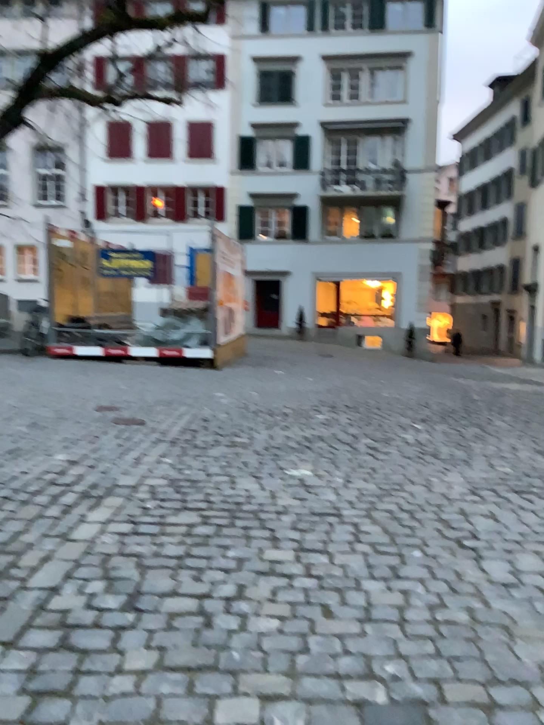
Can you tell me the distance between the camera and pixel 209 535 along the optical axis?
3107 millimetres

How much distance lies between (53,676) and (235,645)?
61 cm

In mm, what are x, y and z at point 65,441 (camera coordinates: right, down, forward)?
(-1615, 686, 4672)

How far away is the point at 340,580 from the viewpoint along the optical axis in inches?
105

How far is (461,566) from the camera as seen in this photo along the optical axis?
9.35 feet

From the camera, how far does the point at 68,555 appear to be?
9.28 ft

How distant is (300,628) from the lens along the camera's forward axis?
7.36 feet

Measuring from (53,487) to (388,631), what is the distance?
7.66ft

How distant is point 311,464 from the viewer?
4.51 m

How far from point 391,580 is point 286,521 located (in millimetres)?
812

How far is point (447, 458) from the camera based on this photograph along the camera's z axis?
187 inches

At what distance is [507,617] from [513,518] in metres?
1.26

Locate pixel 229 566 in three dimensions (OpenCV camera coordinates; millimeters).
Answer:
(-192, 982, 2756)

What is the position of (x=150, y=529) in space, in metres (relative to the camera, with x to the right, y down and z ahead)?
(-0.64, 0.93, 3.15)

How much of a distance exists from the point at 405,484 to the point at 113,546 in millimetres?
2072

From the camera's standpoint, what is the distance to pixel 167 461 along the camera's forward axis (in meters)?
4.38

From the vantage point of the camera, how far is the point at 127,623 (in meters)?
2.26
